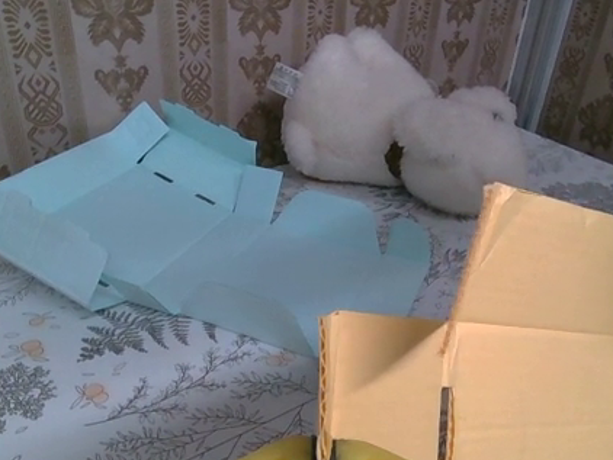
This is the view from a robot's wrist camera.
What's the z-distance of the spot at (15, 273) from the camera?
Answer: 41.0 centimetres
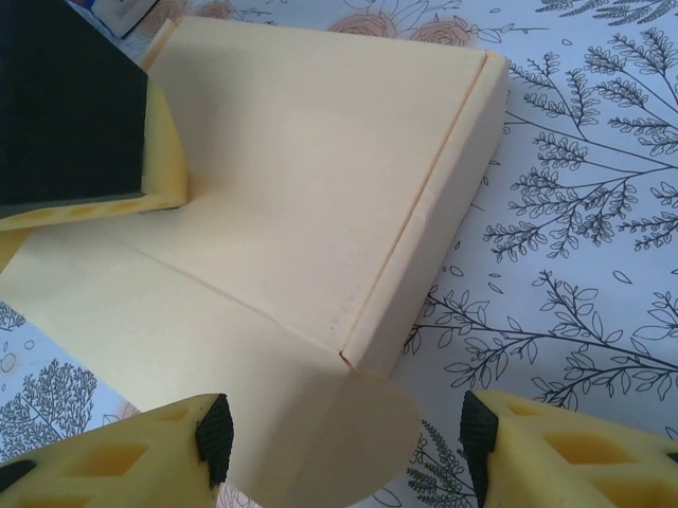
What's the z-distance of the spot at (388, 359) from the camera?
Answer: 12.9 centimetres
